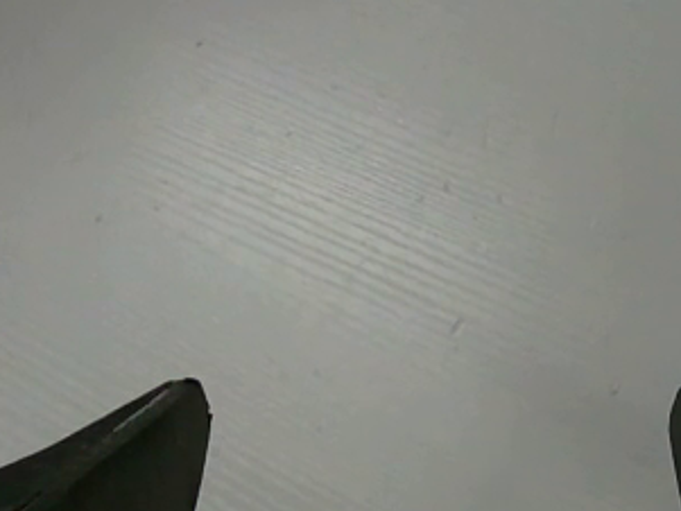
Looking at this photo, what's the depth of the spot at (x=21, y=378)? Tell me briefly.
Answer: Around 30 cm.
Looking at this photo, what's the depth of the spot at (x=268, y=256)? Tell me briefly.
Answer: Around 30 cm.
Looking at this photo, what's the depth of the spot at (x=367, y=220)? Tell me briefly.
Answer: Around 30 cm.
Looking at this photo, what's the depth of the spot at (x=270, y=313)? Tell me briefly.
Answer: Around 30 cm.
